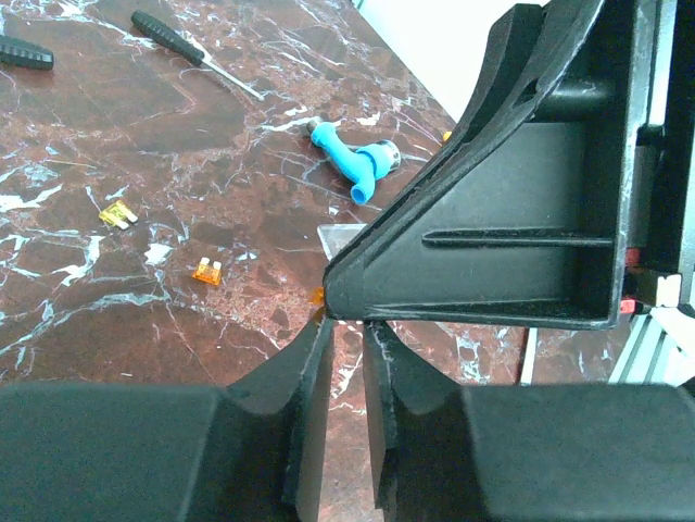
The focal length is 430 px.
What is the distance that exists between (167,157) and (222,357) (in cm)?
17.7

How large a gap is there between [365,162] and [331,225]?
10.1cm

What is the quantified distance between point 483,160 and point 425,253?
0.030m

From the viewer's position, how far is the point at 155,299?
278 mm

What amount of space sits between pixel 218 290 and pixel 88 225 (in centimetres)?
9.6

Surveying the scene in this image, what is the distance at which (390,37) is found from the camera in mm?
709

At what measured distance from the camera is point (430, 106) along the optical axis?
654 millimetres

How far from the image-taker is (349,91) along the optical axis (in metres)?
0.556

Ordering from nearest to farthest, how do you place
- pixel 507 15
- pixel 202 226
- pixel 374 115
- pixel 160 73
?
1. pixel 507 15
2. pixel 202 226
3. pixel 160 73
4. pixel 374 115

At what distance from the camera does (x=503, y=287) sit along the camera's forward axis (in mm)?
123

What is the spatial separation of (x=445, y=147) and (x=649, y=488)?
12.9 centimetres

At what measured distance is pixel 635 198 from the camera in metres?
0.114

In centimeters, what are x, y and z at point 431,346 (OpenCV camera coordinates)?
(7.3, 7.4, 37.5)

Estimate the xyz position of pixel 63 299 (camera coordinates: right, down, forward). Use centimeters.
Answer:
(-17.0, 2.2, 25.0)

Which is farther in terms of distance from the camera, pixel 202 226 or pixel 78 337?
pixel 202 226

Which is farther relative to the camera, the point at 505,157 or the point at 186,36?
the point at 186,36

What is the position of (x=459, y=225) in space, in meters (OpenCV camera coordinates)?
(0.031, -0.010, 0.119)

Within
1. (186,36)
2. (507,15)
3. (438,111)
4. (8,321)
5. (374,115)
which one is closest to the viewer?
(507,15)

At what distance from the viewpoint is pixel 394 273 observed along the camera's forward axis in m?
0.120

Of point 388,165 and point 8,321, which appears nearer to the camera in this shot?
point 8,321

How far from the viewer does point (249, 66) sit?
0.475m

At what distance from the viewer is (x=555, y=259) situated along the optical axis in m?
0.122

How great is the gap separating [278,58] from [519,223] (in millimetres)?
481
